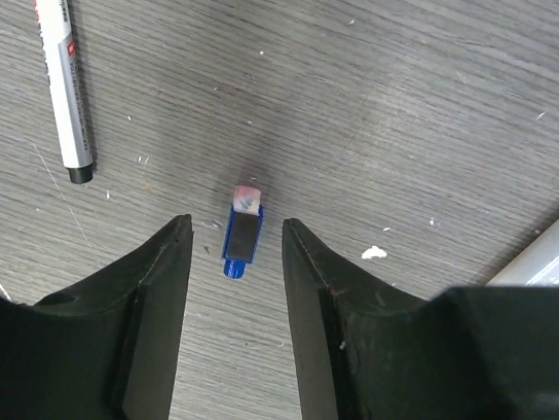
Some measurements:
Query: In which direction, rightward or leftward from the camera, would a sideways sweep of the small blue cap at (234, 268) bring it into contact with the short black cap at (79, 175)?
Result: leftward
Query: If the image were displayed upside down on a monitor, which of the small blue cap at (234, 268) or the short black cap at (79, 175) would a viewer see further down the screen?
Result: the short black cap
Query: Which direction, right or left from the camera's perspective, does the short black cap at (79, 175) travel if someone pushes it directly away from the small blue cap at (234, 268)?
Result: left
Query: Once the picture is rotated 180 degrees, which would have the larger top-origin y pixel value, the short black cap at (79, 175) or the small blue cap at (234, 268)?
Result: the short black cap
